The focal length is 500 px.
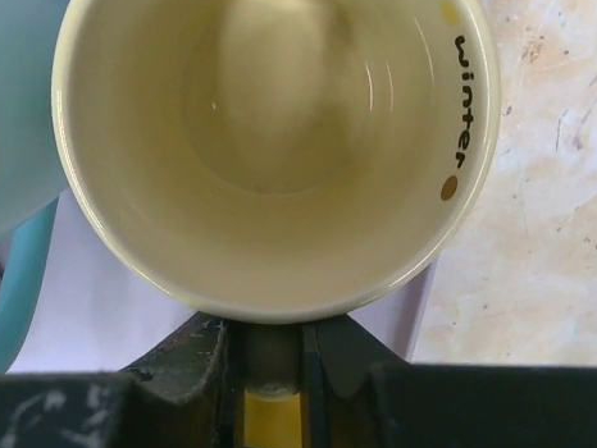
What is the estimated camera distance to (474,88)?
0.303 feet

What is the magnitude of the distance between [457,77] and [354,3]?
3.7 centimetres

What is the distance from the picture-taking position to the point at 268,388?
0.338 ft

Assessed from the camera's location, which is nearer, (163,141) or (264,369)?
(264,369)

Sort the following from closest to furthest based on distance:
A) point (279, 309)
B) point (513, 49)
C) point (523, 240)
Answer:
1. point (279, 309)
2. point (513, 49)
3. point (523, 240)

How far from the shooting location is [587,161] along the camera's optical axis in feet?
0.628

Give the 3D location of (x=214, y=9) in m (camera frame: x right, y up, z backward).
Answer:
(-0.021, 0.054, -0.125)

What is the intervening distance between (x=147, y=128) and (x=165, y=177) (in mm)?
12

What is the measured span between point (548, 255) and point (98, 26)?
0.186 m

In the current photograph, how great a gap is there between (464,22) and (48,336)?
208mm

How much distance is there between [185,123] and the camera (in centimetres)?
13.6

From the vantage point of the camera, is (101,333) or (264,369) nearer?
(264,369)

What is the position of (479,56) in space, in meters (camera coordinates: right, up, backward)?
(0.032, 0.030, -0.089)

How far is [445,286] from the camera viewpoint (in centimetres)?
21.0

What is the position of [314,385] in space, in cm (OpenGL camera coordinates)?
(0.2, -2.4, -7.4)

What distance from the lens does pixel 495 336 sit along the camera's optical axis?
0.217 meters

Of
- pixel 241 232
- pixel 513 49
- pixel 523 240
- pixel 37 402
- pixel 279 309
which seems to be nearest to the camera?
pixel 37 402

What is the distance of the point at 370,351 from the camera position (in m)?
0.087

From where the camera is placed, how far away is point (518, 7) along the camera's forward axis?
0.174 meters

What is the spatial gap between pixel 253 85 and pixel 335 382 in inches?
3.71

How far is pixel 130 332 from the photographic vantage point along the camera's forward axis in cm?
21.7

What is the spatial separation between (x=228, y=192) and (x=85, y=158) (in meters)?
0.053

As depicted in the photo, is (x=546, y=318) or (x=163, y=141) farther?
(x=546, y=318)
